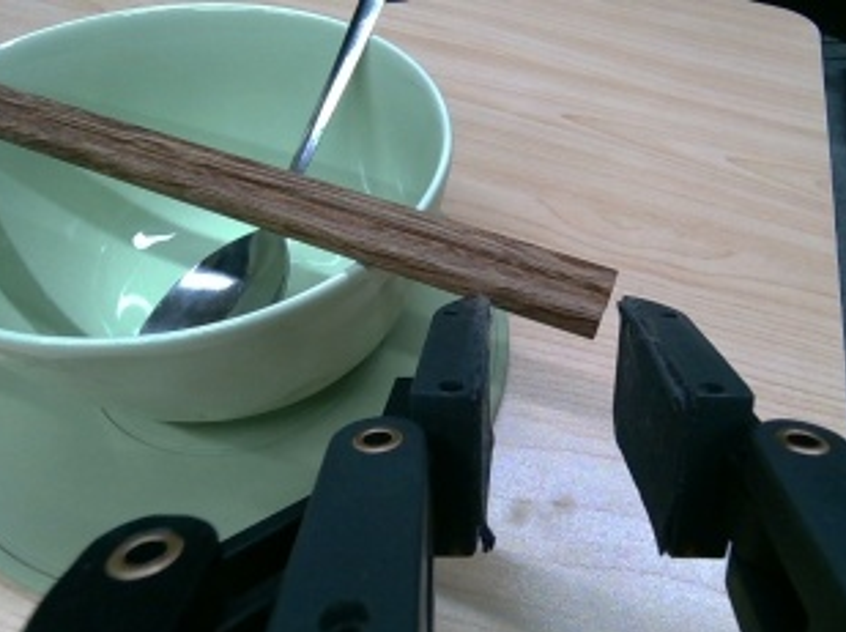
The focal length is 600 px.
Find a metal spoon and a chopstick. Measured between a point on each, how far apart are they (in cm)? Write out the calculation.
Metal spoon: at (234, 283), depth: about 15.5 cm
Chopstick: at (537, 280), depth: about 9.7 cm
Offset across the image: about 7.6 cm
Depth offset = 15.5 - 9.7 = 5.8 cm
Total distance = sqrt(offset across the image^2 + depth offset^2) = sqrt(7.6^2 + 5.8^2) = 9.6 cm
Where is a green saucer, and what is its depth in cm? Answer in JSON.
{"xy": [53, 469], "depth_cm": 14.9}
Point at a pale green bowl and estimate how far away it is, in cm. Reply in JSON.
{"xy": [61, 247], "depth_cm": 16.2}
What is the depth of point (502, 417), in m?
0.174
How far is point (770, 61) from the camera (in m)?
0.322
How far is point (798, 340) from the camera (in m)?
0.202
